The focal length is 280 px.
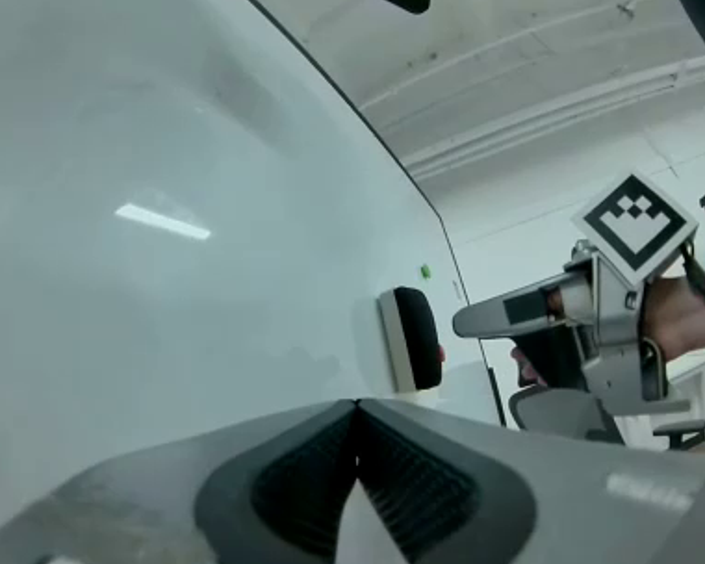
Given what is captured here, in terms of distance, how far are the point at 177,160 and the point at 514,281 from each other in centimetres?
230.9

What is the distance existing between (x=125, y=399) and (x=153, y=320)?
1.49 inches

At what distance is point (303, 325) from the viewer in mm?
203

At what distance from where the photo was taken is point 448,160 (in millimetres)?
2185

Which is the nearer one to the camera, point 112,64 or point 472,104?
point 112,64

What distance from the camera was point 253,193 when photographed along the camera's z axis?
0.650ft

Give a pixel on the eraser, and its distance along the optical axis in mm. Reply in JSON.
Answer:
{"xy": [412, 336], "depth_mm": 305}

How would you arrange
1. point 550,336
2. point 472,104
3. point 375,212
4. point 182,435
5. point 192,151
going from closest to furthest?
point 182,435 → point 192,151 → point 550,336 → point 375,212 → point 472,104

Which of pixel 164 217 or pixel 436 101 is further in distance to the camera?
pixel 436 101

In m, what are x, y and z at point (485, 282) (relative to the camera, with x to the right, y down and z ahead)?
(1.057, 0.020, 2.122)

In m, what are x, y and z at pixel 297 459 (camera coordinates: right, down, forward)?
(-0.014, 0.048, 0.069)

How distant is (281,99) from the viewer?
0.920ft

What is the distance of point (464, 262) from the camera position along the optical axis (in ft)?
7.381

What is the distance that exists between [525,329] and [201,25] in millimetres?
403

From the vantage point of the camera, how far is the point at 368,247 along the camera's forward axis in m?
0.349

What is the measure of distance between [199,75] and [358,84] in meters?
2.823

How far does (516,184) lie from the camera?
6.999 ft

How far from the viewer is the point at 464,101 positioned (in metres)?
2.253
